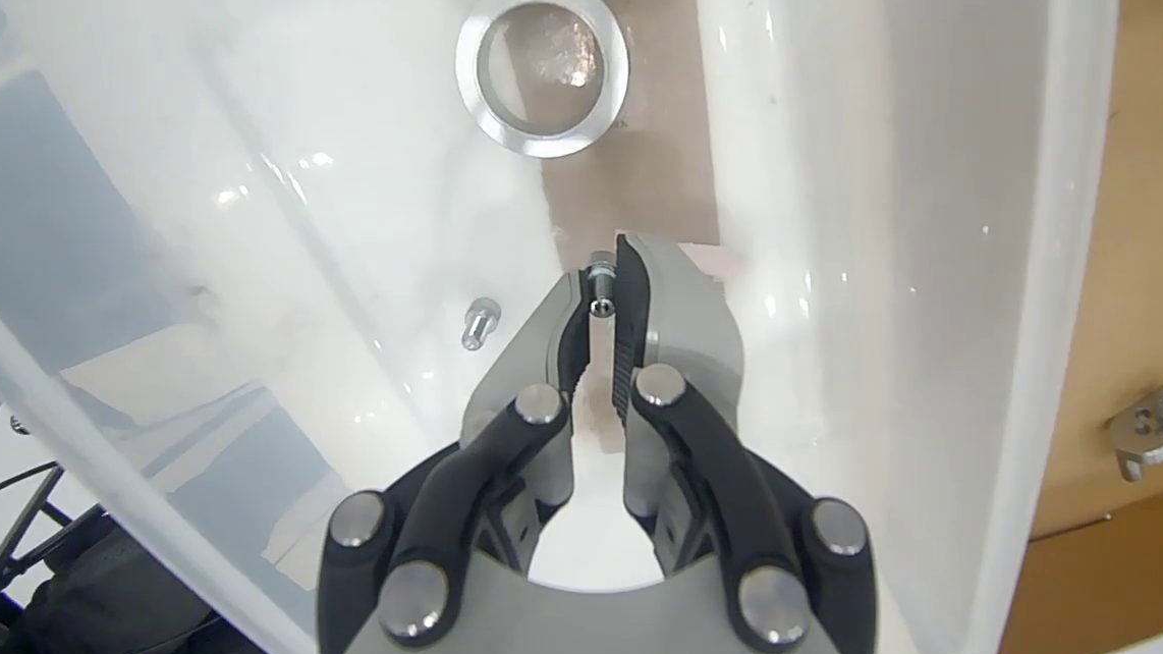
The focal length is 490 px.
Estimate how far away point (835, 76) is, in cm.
15.9
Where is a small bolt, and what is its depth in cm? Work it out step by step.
Position in the image: (601, 271)
Opposite edges: (601, 252), (601, 318)
Apparent span = 318 - 252 = 66 px
Actual span: about 1.8 cm
Distance = focal length * actual span / apparent span = 490 * 1.8 / 66 = 13.4 cm
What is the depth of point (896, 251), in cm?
18.6
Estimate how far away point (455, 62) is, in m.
0.146
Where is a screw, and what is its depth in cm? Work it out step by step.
Position in the image: (484, 313)
Opposite edges: (465, 349), (490, 299)
Apparent span = sqrt((490 - 465)^2 + (349 - 299)^2) = 56 px
Actual span: about 2.2 cm
Distance = focal length * actual span / apparent span = 490 * 2.2 / 56 = 19.2 cm
